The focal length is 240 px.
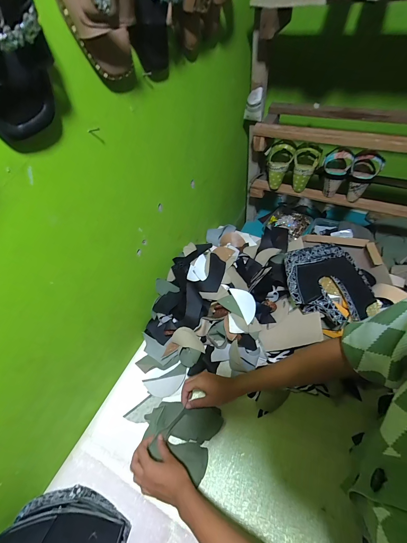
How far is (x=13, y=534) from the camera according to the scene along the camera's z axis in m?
0.403

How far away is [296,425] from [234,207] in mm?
841

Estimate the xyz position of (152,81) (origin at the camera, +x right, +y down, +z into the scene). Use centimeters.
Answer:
(-8.9, -32.9, 40.9)

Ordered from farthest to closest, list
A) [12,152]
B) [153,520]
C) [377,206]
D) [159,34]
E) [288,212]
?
[288,212], [377,206], [153,520], [159,34], [12,152]

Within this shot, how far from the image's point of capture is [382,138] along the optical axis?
2.085 ft

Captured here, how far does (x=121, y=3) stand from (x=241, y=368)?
68.0 centimetres

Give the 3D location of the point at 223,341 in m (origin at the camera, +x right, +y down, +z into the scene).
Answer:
(0.055, 0.196, 0.663)

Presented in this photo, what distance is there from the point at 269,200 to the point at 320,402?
938mm

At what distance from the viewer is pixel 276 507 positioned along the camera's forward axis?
0.463 meters

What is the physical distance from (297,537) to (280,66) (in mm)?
1188

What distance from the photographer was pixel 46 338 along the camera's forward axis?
39.8 cm

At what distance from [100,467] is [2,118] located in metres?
0.659

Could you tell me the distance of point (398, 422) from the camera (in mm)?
247

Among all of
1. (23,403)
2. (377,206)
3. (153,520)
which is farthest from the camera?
(377,206)

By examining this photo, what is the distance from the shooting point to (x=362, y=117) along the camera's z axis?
29.22 inches

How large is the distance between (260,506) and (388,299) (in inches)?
20.86

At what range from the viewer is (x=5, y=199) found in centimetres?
28.1

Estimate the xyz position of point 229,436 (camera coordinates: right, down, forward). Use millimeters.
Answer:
(59, 374, 535)

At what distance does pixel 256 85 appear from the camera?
73.1 centimetres

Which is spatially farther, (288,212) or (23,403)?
(288,212)

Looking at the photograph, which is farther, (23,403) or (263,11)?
(263,11)

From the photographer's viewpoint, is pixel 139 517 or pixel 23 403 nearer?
pixel 23 403

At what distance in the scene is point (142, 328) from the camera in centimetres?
65.6
